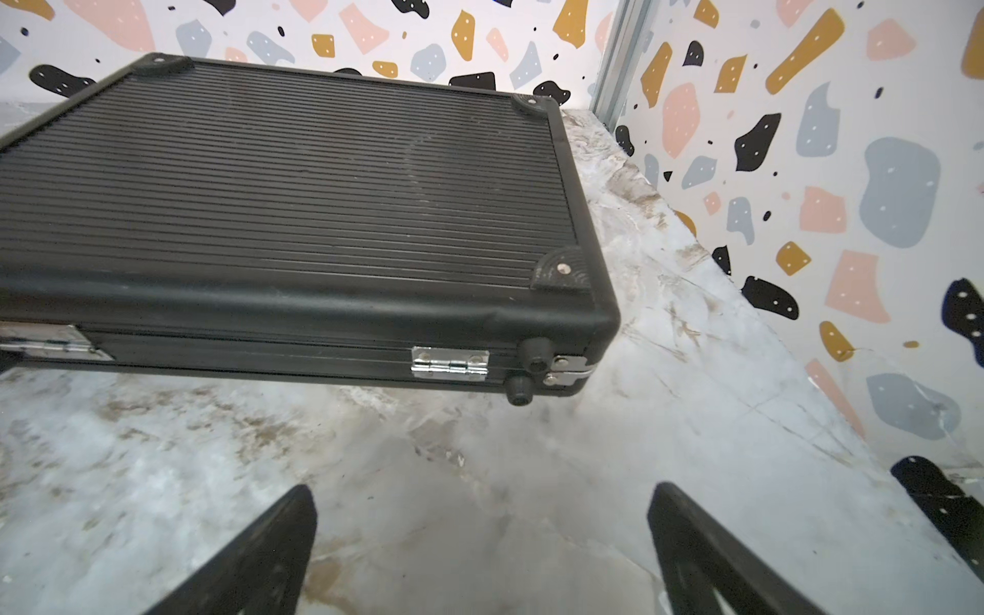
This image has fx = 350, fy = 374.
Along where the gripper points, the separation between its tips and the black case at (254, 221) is 0.085 meters.
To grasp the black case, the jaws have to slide left.
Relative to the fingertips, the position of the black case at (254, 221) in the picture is higher.
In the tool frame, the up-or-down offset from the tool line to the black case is 0.052 meters up.
